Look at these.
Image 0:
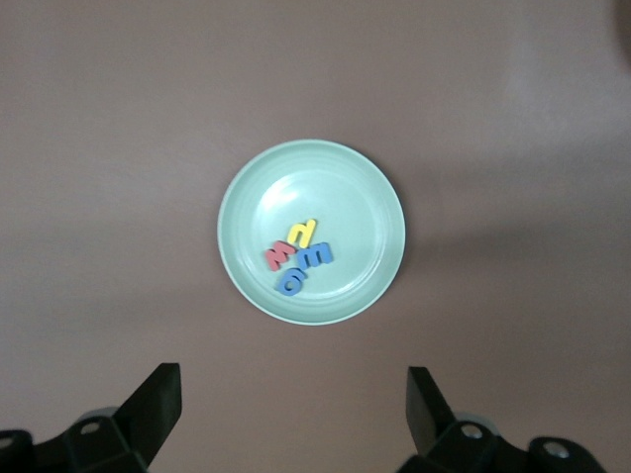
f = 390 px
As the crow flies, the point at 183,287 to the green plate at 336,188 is 8.5 in.
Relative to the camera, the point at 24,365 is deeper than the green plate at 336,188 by 2.7 in.
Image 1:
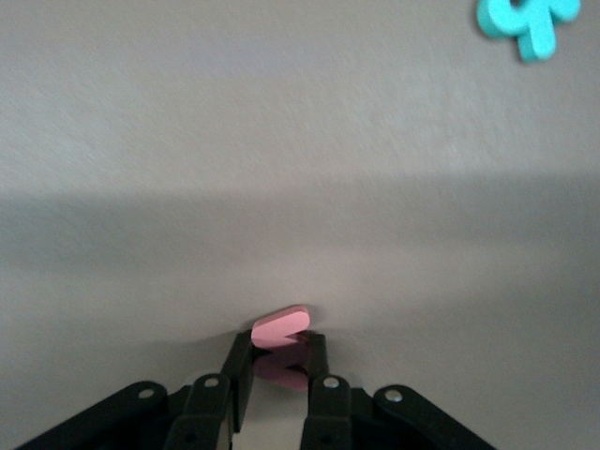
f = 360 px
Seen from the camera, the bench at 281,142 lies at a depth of 5.8 in.
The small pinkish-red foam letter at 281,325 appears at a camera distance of 5.9 in.
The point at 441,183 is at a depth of 6.1 in.
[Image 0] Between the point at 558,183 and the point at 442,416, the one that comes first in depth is the point at 442,416.
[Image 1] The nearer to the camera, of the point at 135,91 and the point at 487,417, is the point at 135,91.
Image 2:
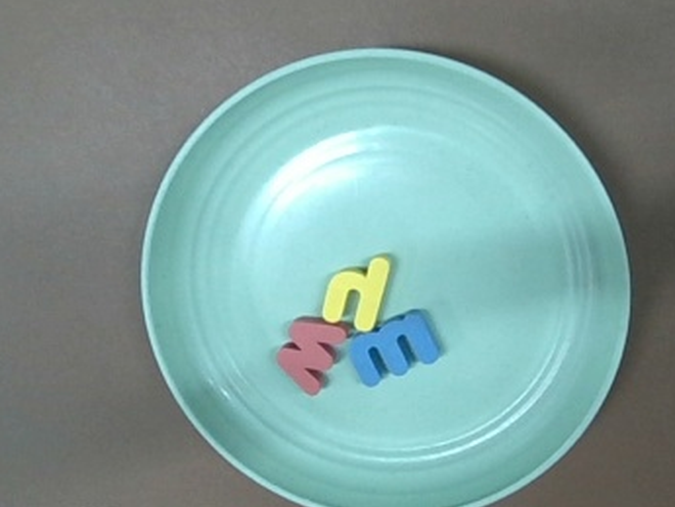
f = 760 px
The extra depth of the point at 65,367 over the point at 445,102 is 2.9 in.
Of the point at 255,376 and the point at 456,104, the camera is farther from the point at 255,376.
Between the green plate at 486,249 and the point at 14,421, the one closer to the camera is the green plate at 486,249.
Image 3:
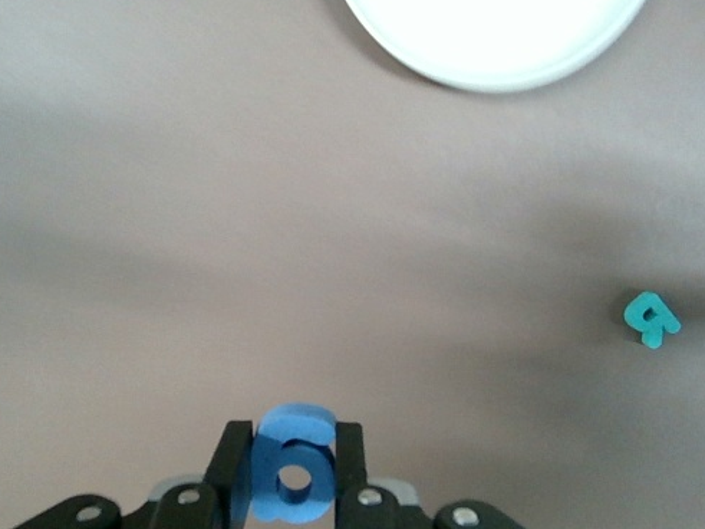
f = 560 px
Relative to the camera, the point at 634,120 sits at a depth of 14.4 in.
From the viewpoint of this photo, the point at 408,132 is 14.1 in away.
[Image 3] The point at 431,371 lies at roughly 15.5 in from the camera.
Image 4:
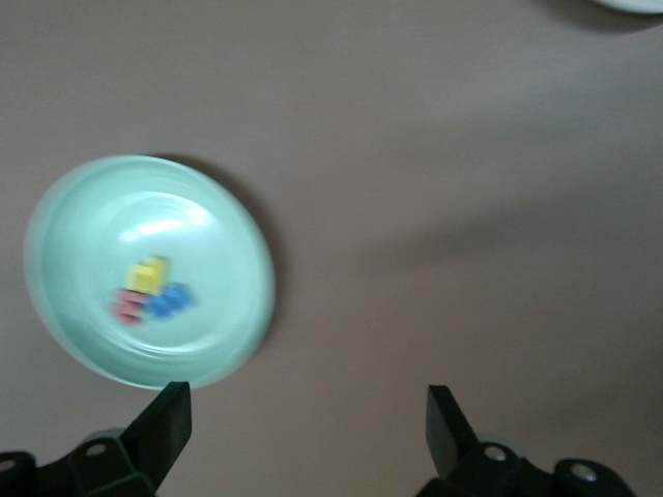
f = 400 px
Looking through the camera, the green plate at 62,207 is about 12.8 in away.
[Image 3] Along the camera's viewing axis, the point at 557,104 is 14.2 in out.
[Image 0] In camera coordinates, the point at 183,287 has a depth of 18.0 in.
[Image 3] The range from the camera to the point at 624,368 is 15.8 in.
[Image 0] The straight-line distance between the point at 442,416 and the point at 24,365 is 22.4 in.
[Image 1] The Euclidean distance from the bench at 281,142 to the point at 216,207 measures 1.5 in.
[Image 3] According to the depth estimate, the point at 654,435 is 16.3 in from the camera.
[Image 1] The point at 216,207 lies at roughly 5.9 in from the camera.
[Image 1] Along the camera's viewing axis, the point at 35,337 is 6.0 in out.
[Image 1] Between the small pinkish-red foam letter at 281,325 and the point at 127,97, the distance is 4.3 in.
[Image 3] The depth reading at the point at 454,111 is 14.1 in.
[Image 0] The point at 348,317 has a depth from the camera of 16.5 in.
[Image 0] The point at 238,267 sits 16.9 in from the camera.
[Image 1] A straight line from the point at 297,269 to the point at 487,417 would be 4.6 in long.
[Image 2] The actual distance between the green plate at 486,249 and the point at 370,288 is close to 2.0 in.
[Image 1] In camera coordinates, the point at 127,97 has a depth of 5.6 in.
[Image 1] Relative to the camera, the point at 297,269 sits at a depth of 6.1 in.
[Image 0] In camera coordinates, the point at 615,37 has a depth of 15.0 in.
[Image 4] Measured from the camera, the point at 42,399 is 15.3 in away.
